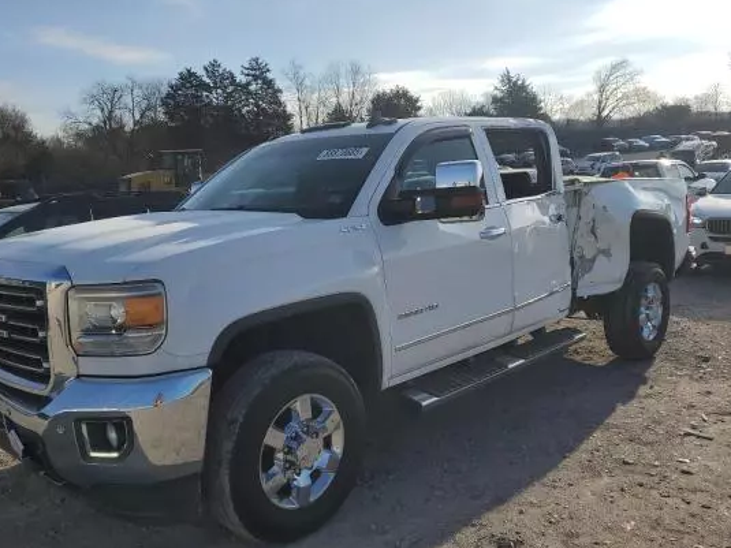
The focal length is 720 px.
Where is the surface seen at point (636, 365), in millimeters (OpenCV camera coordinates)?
(2352, 798, 6329)

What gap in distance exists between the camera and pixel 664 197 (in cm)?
674

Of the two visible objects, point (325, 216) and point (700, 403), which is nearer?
point (325, 216)

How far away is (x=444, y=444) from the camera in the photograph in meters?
4.73

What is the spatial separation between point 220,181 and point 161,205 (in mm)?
3396

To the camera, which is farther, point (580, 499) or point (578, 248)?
point (578, 248)

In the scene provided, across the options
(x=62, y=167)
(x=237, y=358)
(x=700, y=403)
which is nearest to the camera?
(x=237, y=358)

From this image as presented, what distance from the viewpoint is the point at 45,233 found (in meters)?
3.80

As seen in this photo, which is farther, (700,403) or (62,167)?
(62,167)

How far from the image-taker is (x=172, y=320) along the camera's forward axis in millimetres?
2941

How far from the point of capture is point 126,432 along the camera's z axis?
2844 mm

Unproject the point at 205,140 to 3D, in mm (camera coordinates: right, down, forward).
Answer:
(-15766, -13188, 70544)

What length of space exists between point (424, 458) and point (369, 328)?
1200mm

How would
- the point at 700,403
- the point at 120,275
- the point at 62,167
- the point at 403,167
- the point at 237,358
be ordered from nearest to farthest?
the point at 120,275
the point at 237,358
the point at 403,167
the point at 700,403
the point at 62,167

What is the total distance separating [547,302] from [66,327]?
3.37 metres

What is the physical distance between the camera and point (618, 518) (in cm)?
364

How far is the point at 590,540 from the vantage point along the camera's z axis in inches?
135

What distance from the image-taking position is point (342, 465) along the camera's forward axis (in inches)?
142

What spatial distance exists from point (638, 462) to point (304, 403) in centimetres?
218

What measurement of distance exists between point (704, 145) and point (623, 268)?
160ft

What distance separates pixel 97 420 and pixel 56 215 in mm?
4996

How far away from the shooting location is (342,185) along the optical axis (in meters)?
4.05

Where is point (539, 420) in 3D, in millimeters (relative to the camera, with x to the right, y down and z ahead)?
(1222, 1032, 5093)
